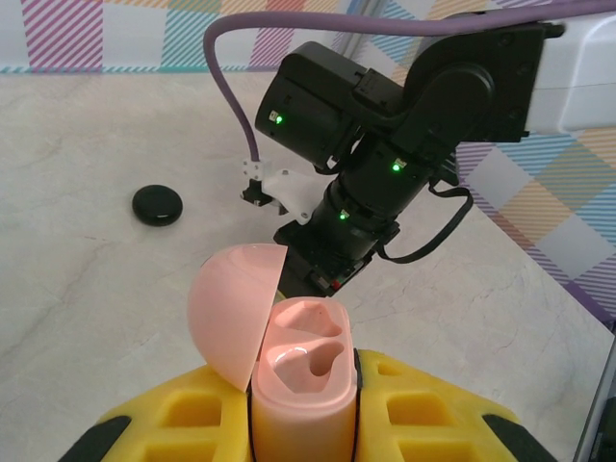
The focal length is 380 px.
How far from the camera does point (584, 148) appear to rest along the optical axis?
1.990ft

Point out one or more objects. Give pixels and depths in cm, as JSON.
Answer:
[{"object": "pink charging case", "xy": [300, 371], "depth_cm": 7.7}, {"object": "black puck", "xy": [157, 205], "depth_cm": 37.9}]

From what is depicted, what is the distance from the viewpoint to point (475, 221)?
0.642m

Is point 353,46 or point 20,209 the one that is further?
point 353,46

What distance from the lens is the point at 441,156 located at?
0.220 metres

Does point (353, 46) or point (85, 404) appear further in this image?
point (353, 46)

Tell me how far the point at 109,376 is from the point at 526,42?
339mm

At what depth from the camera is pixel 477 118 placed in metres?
0.199

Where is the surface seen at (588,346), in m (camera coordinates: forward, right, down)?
(0.537, 0.411, 0.165)

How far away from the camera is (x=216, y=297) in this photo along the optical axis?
2.73 inches

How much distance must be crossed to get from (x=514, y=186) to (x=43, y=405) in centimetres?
74.9

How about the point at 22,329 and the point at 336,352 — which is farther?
the point at 22,329

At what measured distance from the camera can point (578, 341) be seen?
538 millimetres

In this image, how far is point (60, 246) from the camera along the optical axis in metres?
0.331

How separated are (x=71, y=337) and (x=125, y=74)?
1.292 feet

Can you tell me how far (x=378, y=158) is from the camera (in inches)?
9.80

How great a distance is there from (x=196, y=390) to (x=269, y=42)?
739mm

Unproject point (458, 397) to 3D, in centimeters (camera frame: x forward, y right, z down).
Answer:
(6.6, 2.7, 2.9)
